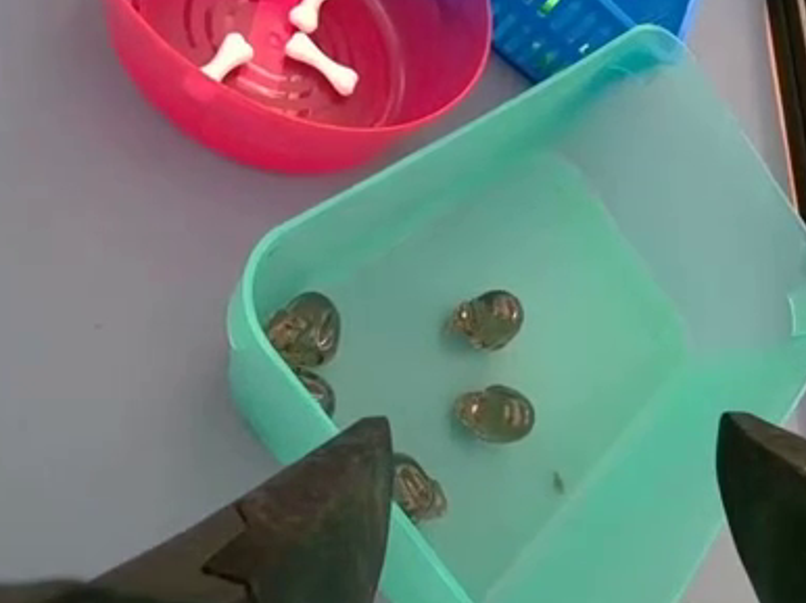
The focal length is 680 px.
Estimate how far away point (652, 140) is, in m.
0.259
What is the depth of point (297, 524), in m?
0.070
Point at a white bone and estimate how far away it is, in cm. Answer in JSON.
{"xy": [341, 76], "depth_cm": 22.7}
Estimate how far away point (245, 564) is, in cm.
6.3
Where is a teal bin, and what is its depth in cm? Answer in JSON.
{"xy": [596, 203], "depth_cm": 28.5}
